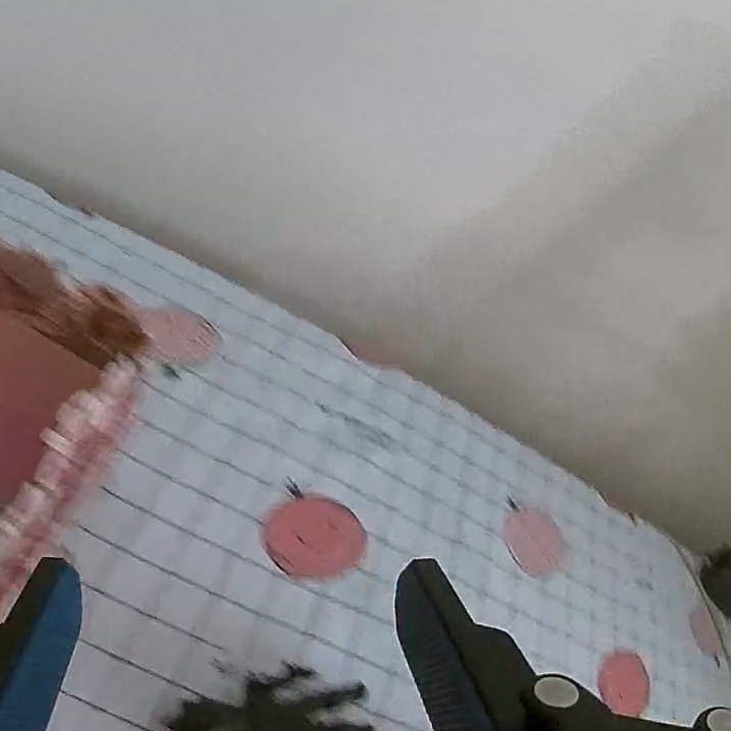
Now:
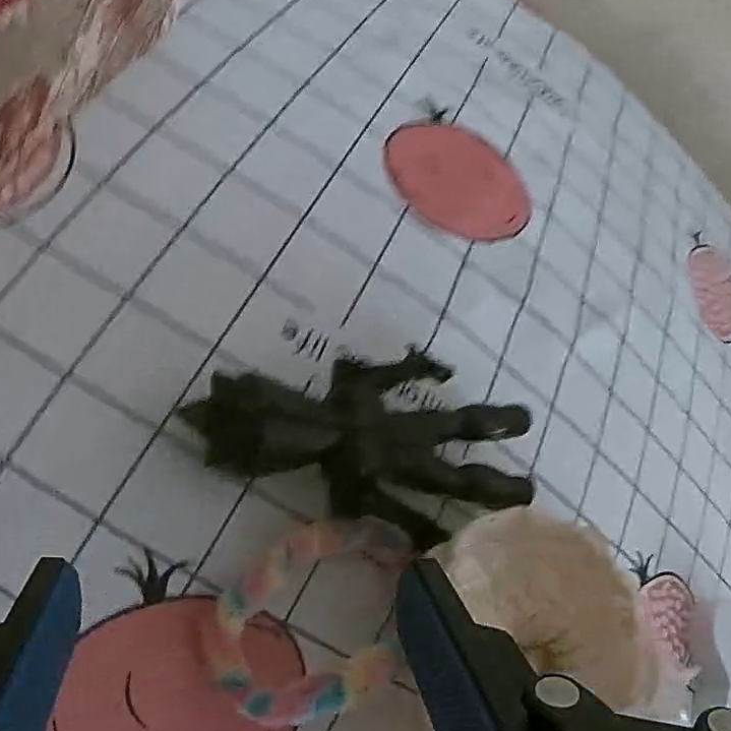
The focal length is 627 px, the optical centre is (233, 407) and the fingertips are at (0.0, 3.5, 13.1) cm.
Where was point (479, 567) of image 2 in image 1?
out of view
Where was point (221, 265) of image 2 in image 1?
[170, 632]
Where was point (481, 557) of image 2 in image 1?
out of view
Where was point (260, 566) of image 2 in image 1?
out of view
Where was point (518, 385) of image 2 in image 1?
[364, 665]
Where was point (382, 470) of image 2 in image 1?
out of view
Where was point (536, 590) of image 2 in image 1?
out of view
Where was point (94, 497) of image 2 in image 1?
out of view
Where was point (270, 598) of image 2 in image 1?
out of view
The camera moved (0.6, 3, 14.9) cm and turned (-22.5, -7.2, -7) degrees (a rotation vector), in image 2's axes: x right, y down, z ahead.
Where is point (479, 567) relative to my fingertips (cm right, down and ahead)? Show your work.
Match in image 1: out of view, so can't triangulate
Depth ~ 16.0 cm
Right of the camera ~ 6.8 cm
Down from the camera ~ 4.4 cm
From the fingertips = (right, down, depth) - fingertips = (6.8, 4.4, 16.0) - (0.0, 3.5, 13.1) = (6.8, 0.9, 2.9) cm
Between the fingers? no
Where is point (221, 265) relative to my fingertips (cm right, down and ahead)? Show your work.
Match in image 1: (170, 632)
Lens distortion: too large to triangulate
Depth ~ 19.0 cm
Right of the camera = (x - centre x) * depth / focal length = (221 - 233) * 19.0 / 627 = -0.4 cm
Down from the camera = (y - centre y) * depth / focal length = (265 - 407) * 19.0 / 627 = -4.3 cm
From the fingertips = (right, down, depth) - fingertips = (-0.4, -4.3, 19.0) - (0.0, 3.5, 13.1) = (-0.4, -7.8, 5.9) cm
Between the fingers? no
